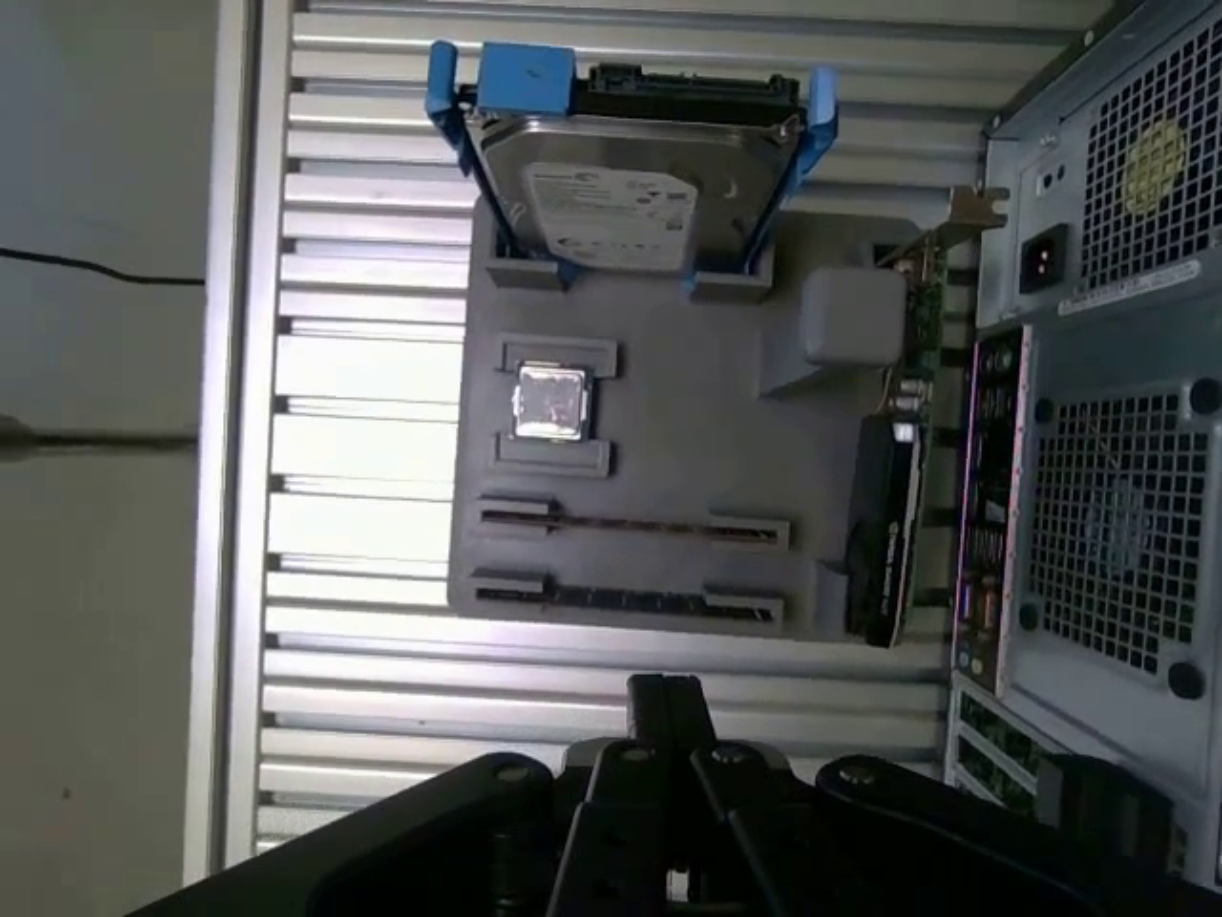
the small square silver processor chip width estimate: 36 millimeters
depth to the small square silver processor chip: 352 millimeters
